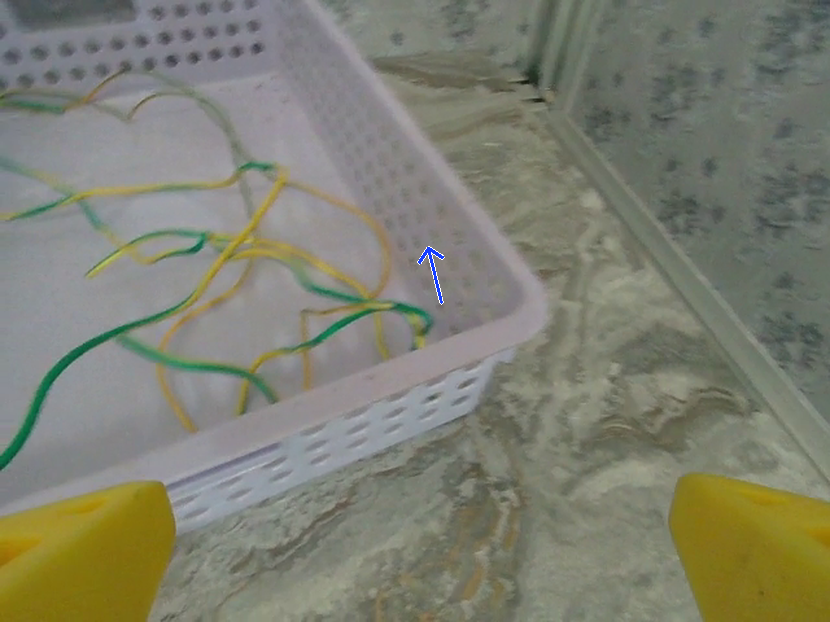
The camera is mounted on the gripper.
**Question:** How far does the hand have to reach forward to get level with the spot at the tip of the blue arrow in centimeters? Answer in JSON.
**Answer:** {"value_cm": 15.0}

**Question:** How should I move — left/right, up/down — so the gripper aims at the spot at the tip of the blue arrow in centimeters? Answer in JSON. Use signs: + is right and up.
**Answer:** {"right_cm": 0.5, "up_cm": 0.0}

